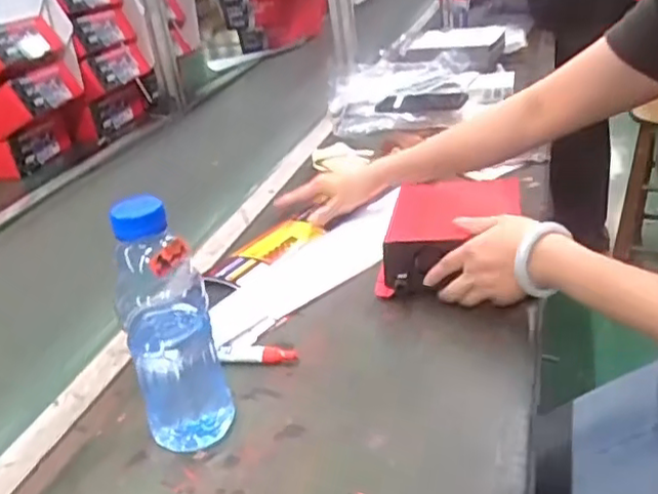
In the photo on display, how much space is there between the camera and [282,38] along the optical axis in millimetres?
2117

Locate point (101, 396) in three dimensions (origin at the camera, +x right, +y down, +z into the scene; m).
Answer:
(-0.212, 0.139, 0.653)

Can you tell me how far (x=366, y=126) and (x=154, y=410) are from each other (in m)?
0.760

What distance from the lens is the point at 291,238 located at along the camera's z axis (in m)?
0.883

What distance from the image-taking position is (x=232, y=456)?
0.558m

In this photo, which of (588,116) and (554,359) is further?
(554,359)

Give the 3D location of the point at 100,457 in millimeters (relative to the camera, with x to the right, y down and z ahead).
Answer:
(-190, 175, 582)

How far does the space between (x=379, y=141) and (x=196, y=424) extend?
0.682 metres

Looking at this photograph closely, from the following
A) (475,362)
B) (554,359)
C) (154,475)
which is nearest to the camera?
(154,475)

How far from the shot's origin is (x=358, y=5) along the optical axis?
229.5 cm

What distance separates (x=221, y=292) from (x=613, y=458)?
0.472 metres

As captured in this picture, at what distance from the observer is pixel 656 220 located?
2249mm

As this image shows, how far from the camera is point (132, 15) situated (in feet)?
4.179

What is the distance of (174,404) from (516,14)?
1763 millimetres

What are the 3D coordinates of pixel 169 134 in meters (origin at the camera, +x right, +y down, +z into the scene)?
(-0.346, -0.244, 1.517)

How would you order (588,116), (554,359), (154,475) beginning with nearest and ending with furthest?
(154,475)
(588,116)
(554,359)

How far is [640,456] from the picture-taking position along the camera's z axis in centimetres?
74.7

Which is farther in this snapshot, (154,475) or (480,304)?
(480,304)

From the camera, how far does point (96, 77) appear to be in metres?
1.283

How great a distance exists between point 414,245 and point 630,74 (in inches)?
11.78

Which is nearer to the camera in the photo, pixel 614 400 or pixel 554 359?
pixel 614 400

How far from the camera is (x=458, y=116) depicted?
122.9 cm

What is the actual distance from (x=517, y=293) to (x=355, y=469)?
0.797 ft
